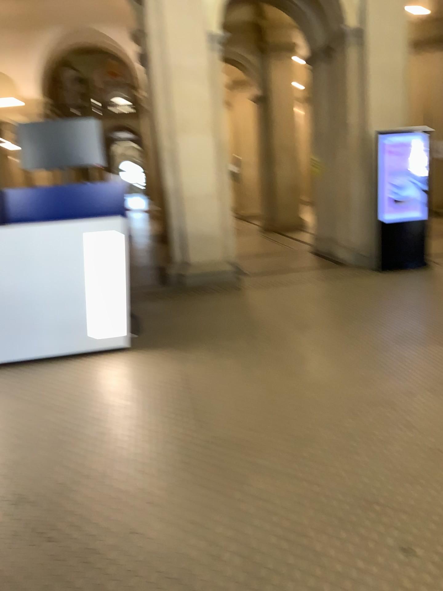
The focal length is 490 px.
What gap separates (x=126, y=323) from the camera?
172 inches

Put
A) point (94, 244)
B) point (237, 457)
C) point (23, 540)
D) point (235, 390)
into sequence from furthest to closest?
point (94, 244) → point (235, 390) → point (237, 457) → point (23, 540)

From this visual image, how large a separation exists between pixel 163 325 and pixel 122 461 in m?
2.37

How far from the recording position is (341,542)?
191 centimetres

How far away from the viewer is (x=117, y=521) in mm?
2135

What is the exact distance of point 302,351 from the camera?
3.94m

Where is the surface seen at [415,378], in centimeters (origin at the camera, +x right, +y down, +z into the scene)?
(128, 56, 328)

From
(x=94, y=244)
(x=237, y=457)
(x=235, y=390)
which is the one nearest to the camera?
(x=237, y=457)

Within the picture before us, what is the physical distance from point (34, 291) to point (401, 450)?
305 centimetres

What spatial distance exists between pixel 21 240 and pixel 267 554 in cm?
311

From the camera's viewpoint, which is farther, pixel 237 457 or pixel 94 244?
pixel 94 244

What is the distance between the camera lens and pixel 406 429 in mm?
2672

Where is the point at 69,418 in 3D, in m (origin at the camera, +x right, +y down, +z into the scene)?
(-0.97, 0.79, 3.13)

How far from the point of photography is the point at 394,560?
5.93 feet

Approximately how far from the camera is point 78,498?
2.31 meters

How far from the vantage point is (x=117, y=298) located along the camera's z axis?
4.25 metres

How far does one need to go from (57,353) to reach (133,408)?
138 centimetres

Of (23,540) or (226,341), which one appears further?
(226,341)

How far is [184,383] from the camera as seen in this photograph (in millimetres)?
3512

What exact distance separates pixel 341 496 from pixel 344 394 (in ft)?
3.33

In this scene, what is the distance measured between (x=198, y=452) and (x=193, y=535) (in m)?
0.62

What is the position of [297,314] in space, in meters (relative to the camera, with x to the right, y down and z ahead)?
(0.75, 0.20, 4.95)
